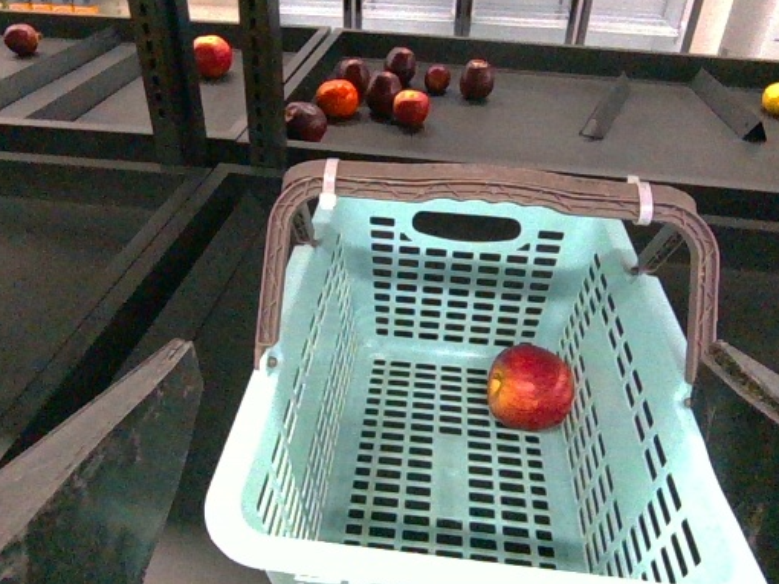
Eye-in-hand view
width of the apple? ~80 mm.
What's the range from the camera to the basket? ~658 mm.
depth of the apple ~549 mm.
